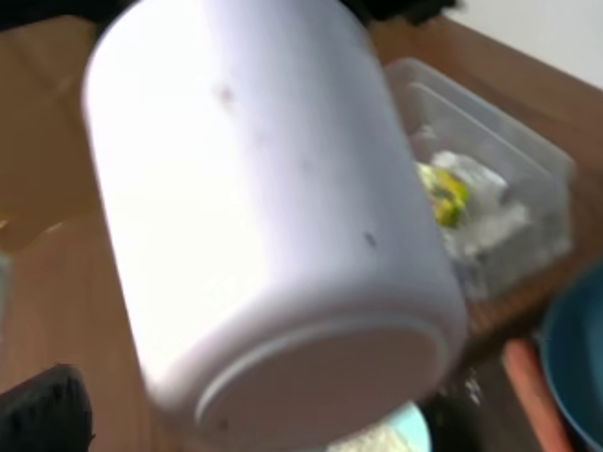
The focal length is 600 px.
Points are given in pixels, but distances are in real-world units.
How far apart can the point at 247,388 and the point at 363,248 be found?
3.2 centimetres

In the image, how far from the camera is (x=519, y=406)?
1.443 feet

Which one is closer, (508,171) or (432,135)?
(508,171)

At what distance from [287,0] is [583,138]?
0.59 m

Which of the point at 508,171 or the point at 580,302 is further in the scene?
the point at 508,171

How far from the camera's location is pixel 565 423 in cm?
40.1

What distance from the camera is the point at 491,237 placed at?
1.572ft

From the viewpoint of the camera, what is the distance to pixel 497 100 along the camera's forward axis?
2.444 ft

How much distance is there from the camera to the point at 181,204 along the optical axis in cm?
10.2

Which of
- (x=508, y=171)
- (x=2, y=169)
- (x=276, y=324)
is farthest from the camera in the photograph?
(x=2, y=169)

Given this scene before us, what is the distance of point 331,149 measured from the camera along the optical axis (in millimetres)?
109

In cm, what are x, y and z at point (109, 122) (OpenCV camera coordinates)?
(-3.7, -2.0, 11.9)

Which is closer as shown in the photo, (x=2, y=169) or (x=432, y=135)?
(x=432, y=135)

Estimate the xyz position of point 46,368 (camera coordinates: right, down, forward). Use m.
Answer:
(-0.289, 0.163, 0.731)

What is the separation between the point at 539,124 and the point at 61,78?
652 mm

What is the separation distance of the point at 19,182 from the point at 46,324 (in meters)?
0.26

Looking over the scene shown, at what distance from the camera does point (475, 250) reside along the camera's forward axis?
482mm

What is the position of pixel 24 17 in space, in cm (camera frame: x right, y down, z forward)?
(-11.3, -8.7, 25.6)

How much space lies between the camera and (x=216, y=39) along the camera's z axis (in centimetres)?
11.3

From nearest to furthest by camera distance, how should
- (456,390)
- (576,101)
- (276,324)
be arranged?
1. (276,324)
2. (456,390)
3. (576,101)

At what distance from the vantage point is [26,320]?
0.82m

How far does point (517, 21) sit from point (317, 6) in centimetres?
74.4

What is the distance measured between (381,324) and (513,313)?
436mm
